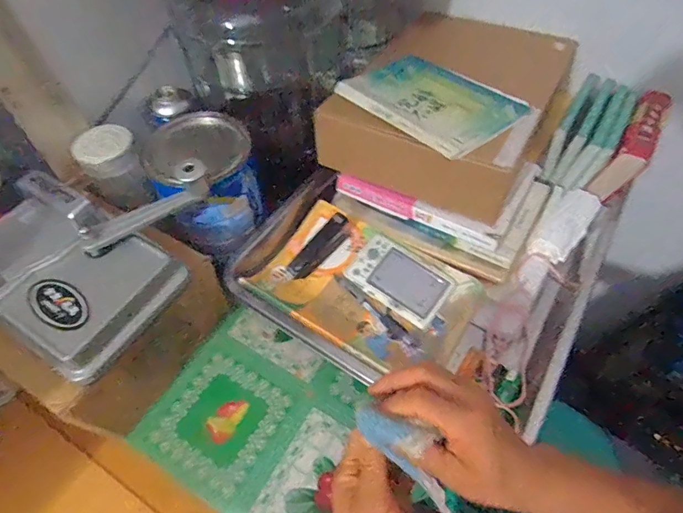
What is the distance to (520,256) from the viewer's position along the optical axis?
54.7 cm

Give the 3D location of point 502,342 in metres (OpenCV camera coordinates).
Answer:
(0.196, 0.105, 0.509)

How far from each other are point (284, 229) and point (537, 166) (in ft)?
1.200

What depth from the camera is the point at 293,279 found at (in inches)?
21.44

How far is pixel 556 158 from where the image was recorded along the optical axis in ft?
1.983

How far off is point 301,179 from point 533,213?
1.063 ft

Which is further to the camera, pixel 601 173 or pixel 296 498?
pixel 601 173

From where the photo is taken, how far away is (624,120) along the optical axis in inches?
22.96

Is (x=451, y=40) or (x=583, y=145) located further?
(x=451, y=40)

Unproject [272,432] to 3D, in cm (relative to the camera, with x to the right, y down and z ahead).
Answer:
(-7.9, 20.1, 47.8)

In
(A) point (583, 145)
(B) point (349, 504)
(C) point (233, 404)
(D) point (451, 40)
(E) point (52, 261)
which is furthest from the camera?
(D) point (451, 40)

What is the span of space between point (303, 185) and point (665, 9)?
1.585ft

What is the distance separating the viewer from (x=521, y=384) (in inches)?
18.20

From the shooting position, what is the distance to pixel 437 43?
74.3 centimetres

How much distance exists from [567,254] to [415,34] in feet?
1.585

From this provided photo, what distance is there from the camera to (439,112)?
0.525 meters

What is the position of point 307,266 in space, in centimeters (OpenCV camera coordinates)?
(-4.4, 1.3, 54.3)

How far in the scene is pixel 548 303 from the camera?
1.767 feet

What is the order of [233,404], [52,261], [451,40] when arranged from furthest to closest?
[451,40] > [233,404] > [52,261]

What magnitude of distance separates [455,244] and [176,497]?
1.441 feet

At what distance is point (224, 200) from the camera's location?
1.650ft

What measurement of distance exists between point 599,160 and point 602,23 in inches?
9.16

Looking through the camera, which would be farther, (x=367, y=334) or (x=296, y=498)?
(x=367, y=334)
